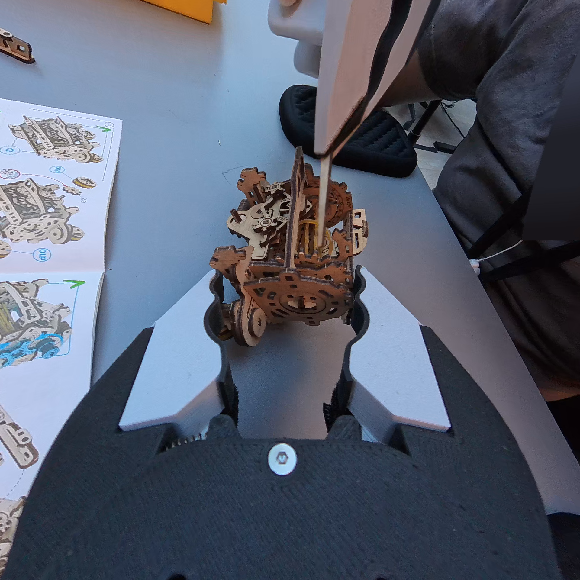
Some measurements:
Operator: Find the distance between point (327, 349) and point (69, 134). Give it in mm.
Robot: about 255 millimeters
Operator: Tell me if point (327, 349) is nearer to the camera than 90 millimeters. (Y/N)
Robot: N
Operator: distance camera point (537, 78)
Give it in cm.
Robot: about 22.6 centimeters
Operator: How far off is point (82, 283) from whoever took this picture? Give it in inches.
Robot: about 5.5 inches
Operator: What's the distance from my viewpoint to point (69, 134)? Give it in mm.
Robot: about 187 millimeters
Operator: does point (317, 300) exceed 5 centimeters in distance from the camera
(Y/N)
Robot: Y
